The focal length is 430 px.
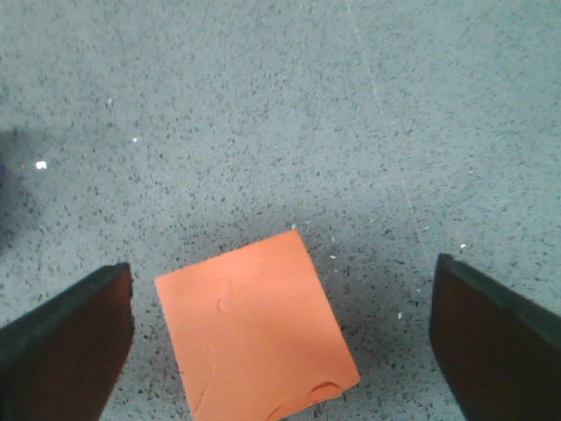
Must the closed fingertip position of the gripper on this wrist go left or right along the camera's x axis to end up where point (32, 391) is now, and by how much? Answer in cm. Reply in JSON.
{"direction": "left", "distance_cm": 4.1}

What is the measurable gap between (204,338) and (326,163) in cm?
13.8

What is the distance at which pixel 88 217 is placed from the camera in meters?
0.229

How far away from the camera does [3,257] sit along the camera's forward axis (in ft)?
0.709

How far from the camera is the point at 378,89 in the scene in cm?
28.6

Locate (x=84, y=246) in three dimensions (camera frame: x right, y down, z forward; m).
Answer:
(-0.100, 0.027, 0.223)

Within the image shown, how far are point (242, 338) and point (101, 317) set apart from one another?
0.211 ft

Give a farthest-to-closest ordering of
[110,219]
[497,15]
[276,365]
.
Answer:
[497,15]
[110,219]
[276,365]

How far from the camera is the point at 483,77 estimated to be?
29.9 centimetres

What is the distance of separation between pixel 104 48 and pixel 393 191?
0.202 m

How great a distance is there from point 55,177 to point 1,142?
0.128ft

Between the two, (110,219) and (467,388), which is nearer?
(467,388)

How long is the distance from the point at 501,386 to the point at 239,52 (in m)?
0.251

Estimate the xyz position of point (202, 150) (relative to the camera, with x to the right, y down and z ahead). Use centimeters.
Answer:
(-4.6, -2.5, 25.3)

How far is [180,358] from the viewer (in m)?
0.148

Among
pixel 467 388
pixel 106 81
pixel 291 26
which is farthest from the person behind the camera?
pixel 291 26

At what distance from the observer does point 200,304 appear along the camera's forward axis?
0.513 feet

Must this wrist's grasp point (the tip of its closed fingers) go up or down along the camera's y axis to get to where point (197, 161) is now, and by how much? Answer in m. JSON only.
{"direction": "up", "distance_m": 0.051}

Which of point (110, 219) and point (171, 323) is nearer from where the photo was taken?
point (171, 323)

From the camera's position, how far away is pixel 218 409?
142mm

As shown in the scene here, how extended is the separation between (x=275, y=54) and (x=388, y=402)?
21.6 centimetres

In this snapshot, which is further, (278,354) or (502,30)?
(502,30)

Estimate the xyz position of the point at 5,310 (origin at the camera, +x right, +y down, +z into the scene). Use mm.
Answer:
(-130, 56, 206)

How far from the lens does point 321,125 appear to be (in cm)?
26.9

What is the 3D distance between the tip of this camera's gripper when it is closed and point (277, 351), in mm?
42

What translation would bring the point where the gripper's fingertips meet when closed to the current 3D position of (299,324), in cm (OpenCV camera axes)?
(0.7, 1.5, 4.0)

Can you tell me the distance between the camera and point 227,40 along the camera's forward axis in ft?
0.955
